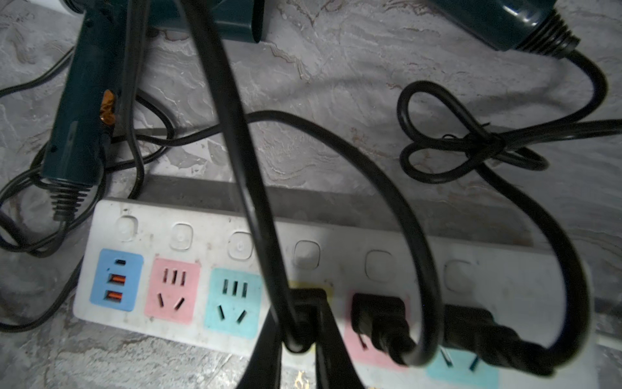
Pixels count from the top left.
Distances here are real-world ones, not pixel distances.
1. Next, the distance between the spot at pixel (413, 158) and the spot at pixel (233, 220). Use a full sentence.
As the crow flies, the spot at pixel (413, 158) to the spot at pixel (233, 220) is 0.135 meters.
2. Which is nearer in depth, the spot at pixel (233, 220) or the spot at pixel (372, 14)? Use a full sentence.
Weighing the spot at pixel (233, 220) against the spot at pixel (372, 14) for camera distance, the nearer is the spot at pixel (233, 220).
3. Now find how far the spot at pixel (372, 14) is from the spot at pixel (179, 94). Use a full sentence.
Measured point to point, the spot at pixel (179, 94) and the spot at pixel (372, 14) are 0.179 meters apart.
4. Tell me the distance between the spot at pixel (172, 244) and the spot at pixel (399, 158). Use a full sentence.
Taking depth into account, the spot at pixel (172, 244) and the spot at pixel (399, 158) are 0.167 meters apart.
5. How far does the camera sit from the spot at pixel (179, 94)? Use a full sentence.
The spot at pixel (179, 94) sits 0.195 meters from the camera.
